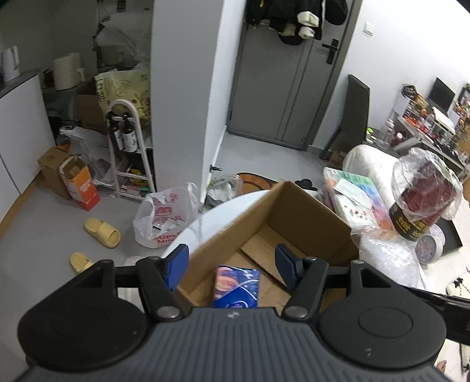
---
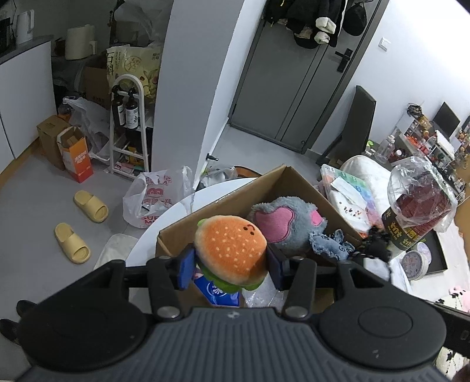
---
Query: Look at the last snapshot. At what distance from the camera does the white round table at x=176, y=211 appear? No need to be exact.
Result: 31 centimetres
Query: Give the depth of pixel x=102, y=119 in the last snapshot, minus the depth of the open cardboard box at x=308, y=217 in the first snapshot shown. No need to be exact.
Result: 72 centimetres
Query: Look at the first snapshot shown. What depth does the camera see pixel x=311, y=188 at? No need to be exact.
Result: 146 centimetres
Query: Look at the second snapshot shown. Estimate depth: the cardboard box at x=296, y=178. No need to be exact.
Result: 29 centimetres
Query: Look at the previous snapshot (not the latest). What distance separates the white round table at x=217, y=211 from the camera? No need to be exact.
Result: 37 centimetres
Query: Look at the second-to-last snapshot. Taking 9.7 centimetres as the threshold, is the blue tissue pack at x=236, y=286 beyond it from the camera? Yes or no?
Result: yes
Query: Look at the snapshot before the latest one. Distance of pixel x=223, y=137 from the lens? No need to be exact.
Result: 181 centimetres
